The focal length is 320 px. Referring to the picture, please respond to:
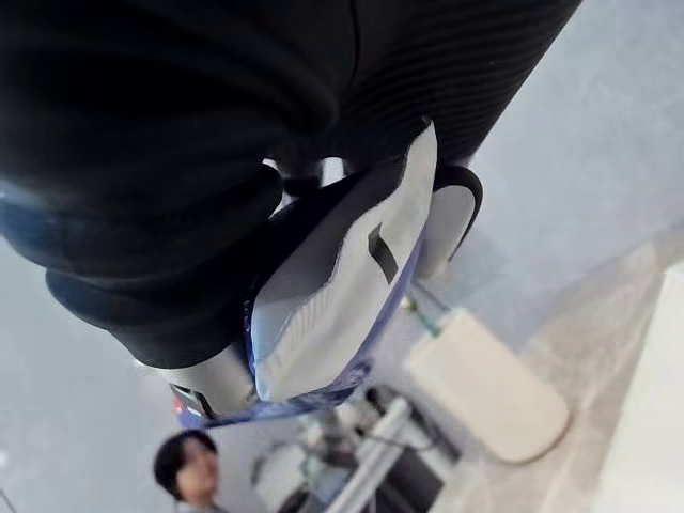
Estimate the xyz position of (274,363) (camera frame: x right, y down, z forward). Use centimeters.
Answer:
(-1.3, 2.1, 7.1)

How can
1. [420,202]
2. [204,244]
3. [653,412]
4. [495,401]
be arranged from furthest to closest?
1. [495,401]
2. [653,412]
3. [420,202]
4. [204,244]

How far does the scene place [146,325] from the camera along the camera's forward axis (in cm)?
6.4

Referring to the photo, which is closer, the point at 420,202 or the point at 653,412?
the point at 420,202

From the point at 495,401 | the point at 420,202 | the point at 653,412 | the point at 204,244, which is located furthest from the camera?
the point at 495,401

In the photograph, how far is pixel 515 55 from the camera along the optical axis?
66mm

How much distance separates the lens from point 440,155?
9.3 cm

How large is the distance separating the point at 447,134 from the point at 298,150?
1.56 inches

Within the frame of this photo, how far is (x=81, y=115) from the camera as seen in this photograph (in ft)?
0.128

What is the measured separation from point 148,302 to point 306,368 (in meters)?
0.037

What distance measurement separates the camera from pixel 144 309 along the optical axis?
2.47 inches

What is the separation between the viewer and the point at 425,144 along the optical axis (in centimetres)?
7.5

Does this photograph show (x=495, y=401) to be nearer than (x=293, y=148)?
No

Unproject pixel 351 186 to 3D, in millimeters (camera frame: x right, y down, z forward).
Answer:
(4, -20, 80)

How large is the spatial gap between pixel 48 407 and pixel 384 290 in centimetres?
134.1

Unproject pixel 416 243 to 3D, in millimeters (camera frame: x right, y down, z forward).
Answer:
(23, -7, 88)

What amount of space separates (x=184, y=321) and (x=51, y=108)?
4.1 centimetres

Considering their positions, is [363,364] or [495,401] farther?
[495,401]

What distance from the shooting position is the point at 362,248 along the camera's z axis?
0.078 meters

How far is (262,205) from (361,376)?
0.190 ft

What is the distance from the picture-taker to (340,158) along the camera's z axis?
0.090 m

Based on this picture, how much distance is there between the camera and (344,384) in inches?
3.55
